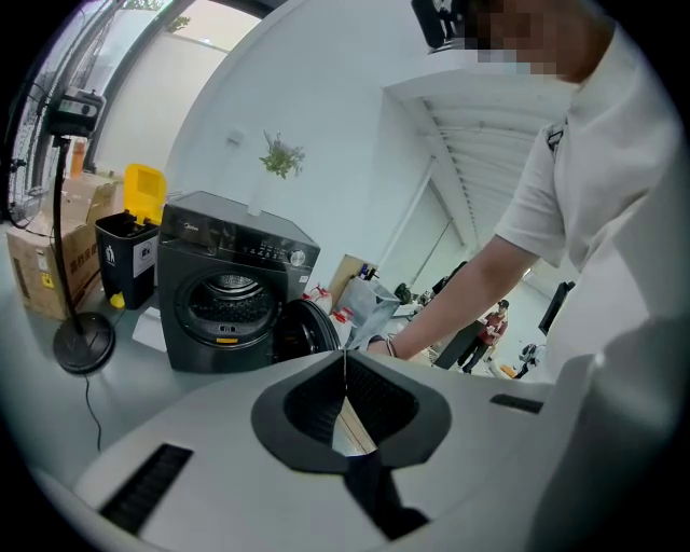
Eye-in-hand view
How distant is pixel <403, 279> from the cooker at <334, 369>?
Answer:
The camera can't see the cooker from here.
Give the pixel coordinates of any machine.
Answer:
<232, 291>
